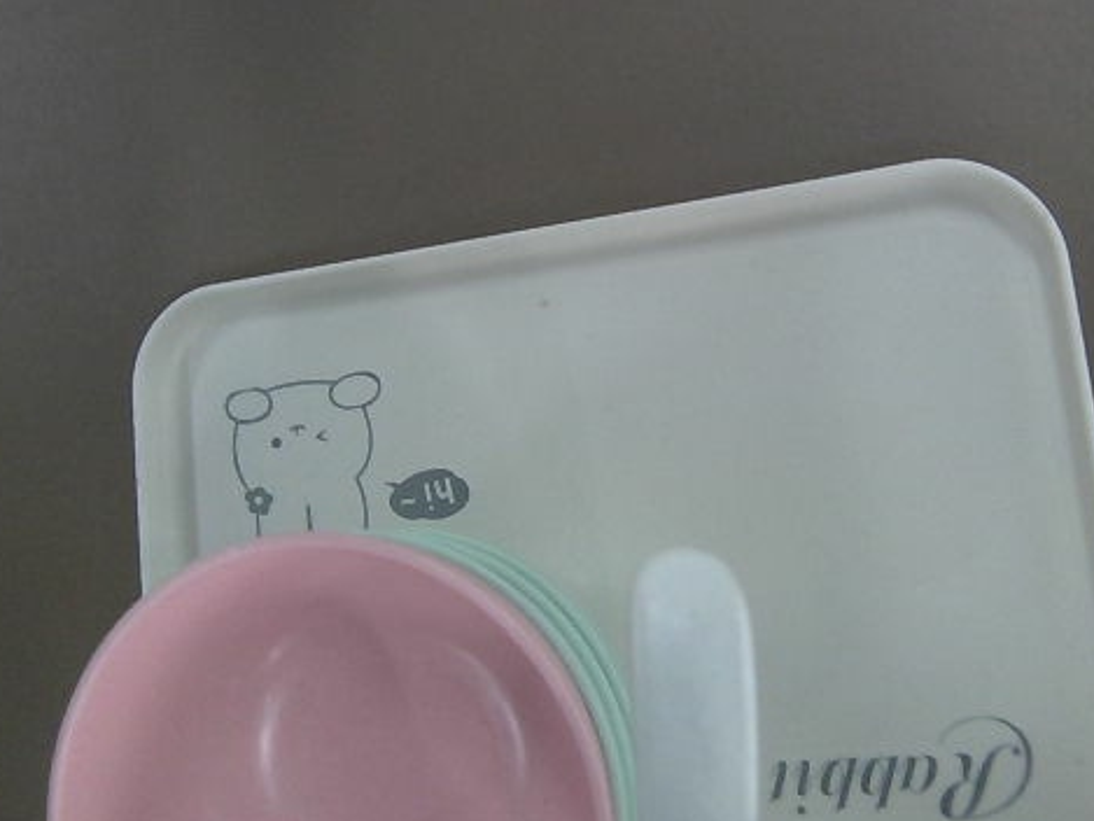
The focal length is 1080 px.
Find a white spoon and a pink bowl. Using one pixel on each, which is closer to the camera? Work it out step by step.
White spoon: at (689, 616), depth ~ 14.8 cm
Pink bowl: at (327, 721), depth ~ 29.6 cm
Compare the depths: 14.8 < 29.6
Answer: white spoon
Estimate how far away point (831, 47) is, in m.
0.336
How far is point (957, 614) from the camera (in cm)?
30.9
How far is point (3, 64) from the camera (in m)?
0.426
